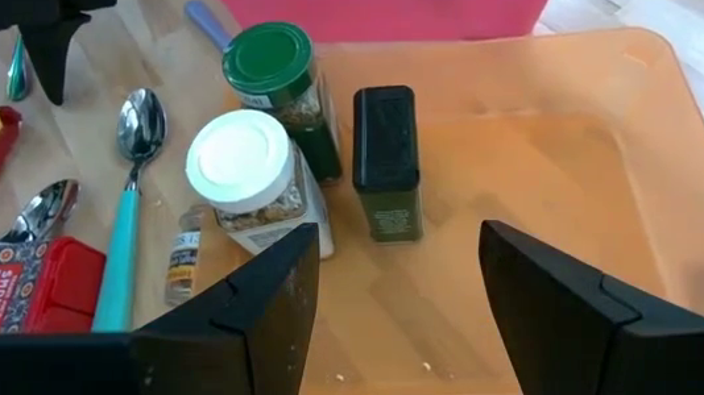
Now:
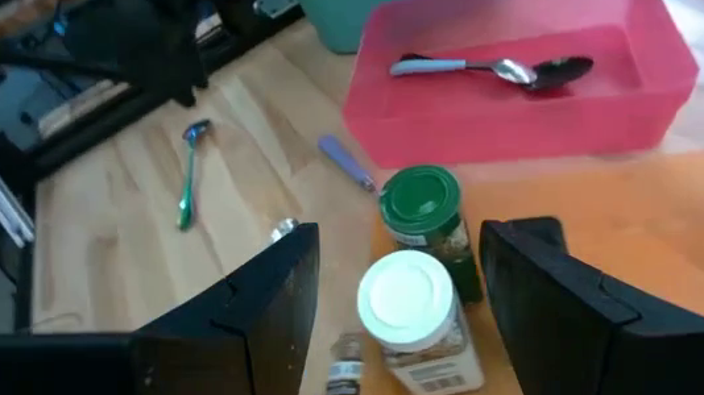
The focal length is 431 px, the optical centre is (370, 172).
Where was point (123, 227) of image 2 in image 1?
out of view
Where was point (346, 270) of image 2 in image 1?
hidden
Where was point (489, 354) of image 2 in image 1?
[341, 224]
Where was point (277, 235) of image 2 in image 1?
[129, 109]
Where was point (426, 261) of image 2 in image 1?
[266, 122]
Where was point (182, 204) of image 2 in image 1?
[12, 72]
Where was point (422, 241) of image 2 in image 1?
[267, 103]
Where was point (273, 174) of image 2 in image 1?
[129, 41]
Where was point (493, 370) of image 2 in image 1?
[344, 240]
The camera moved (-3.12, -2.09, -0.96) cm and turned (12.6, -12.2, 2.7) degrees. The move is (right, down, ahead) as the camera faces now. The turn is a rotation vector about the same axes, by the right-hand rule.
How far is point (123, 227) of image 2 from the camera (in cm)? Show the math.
Same point in image 1: out of view, so can't triangulate
Depth: about 45.8 cm
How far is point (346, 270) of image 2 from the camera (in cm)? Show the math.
Same point in image 1: hidden, so can't triangulate
Depth: about 33.8 cm
